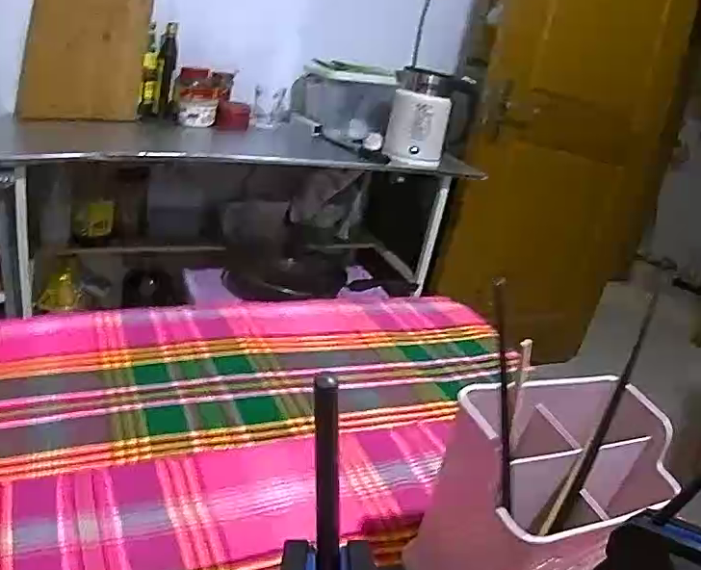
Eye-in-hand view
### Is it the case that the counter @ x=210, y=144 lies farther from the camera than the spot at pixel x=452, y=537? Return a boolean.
true

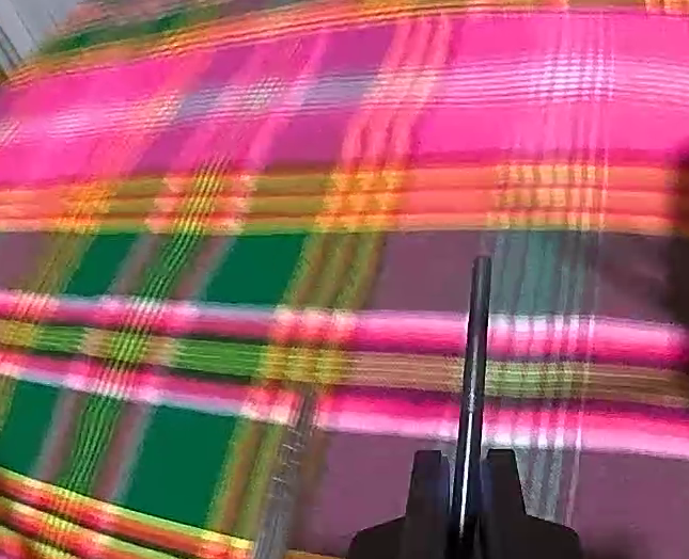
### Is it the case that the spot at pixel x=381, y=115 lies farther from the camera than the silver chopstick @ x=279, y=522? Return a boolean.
true

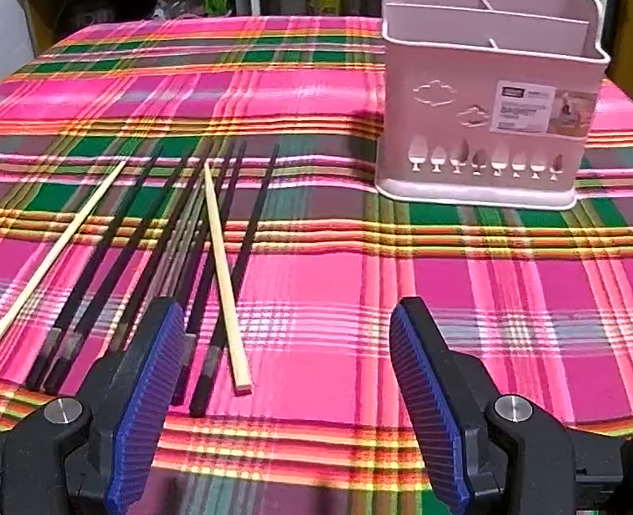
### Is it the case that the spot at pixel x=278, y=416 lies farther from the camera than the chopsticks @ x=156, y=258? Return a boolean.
false

